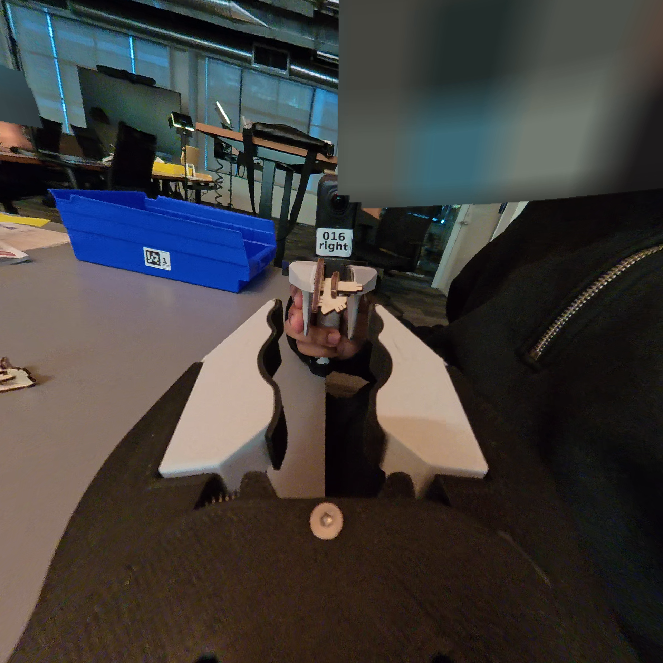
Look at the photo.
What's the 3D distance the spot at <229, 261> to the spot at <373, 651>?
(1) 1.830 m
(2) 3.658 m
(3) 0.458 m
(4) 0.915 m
(3)
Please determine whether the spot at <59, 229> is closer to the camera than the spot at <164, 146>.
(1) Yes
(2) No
(1)
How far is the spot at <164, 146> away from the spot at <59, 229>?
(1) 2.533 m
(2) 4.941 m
(2)
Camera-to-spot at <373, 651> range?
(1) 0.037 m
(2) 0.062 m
(1)
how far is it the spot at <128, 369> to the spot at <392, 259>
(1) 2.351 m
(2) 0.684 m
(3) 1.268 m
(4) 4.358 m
(1)
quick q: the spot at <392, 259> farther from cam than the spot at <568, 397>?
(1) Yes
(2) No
(1)
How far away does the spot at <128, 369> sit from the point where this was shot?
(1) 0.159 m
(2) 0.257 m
(2)
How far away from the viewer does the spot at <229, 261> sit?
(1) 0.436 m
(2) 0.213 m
(1)
